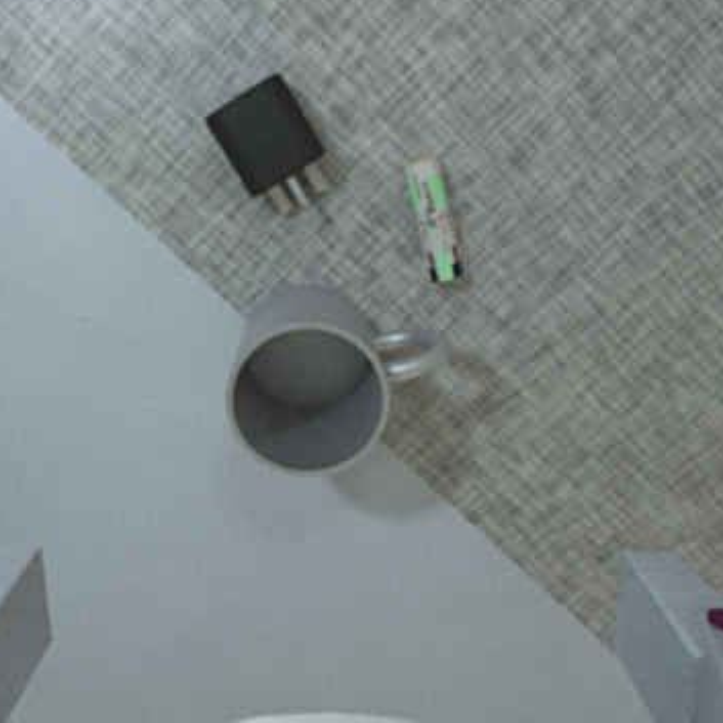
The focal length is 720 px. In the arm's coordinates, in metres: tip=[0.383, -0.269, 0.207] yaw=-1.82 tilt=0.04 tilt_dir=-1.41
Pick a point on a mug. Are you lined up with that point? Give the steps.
Mug: at (318, 379)
Going straight down, the gripper lands at: (315, 278)
Gap right in the picture: about 0.002 m
Gap up in the picture: about -0.058 m
Picture right, in the arm's axes = (cos(yaw), sin(yaw)) = (cos(-1.82), sin(-1.82)) = (-0.247, -0.969)
Picture up, in the arm's axes = (-sin(yaw), cos(yaw)) = (0.969, -0.247)
Move = gap right * picture right + gap up * picture up = 0.002 * (-0.247, -0.969) + (-0.058) * (0.969, -0.247) = (-0.057, 0.012) m
Target = tip + move = (0.383, -0.269) + (-0.057, 0.012) = (0.326, -0.257) m
Length of the move = sqrt((-0.057)^2 + 0.012^2) = 0.058 m
Lined up (within 0.02 m)? 0.058 >= 0.02, so no
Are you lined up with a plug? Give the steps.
Plug: at (269, 140)
Going straight down, the gripper lands at: (315, 278)
Gap right in the picture: about -0.022 m
Gap up in the picture: about 0.075 m
Picture right, in the arm's axes = (cos(yaw), sin(yaw)) = (cos(-1.82), sin(-1.82)) = (-0.247, -0.969)
Picture up, in the arm's axes = (-sin(yaw), cos(yaw)) = (0.969, -0.247)
Move = gap right * picture right + gap up * picture up = -0.022 * (-0.247, -0.969) + 0.075 * (0.969, -0.247) = (0.078, 0.003) m
Target = tip + move = (0.383, -0.269) + (0.078, 0.003) = (0.461, -0.266) m
Length of the move = sqrt(0.078^2 + 0.003^2) = 0.078 m
Lined up (within 0.02 m)? 0.078 >= 0.02, so no
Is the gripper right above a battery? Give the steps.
Battery: at (433, 220)
Going straight down, the gripper lands at: (315, 278)
Gap right in the picture: about 0.062 m
Gap up in the picture: about 0.034 m
Picture right, in the arm's axes = (cos(yaw), sin(yaw)) = (cos(-1.82), sin(-1.82)) = (-0.247, -0.969)
Picture up, in the arm's axes = (-sin(yaw), cos(yaw)) = (0.969, -0.247)
Move = gap right * picture right + gap up * picture up = 0.062 * (-0.247, -0.969) + 0.034 * (0.969, -0.247) = (0.018, -0.068) m
Target = tip + move = (0.383, -0.269) + (0.018, -0.068) = (0.401, -0.337) m
Length of the move = sqrt(0.018^2 + (-0.068)^2) = 0.070 m
Lined up (within 0.02 m)? 0.070 >= 0.02, so no
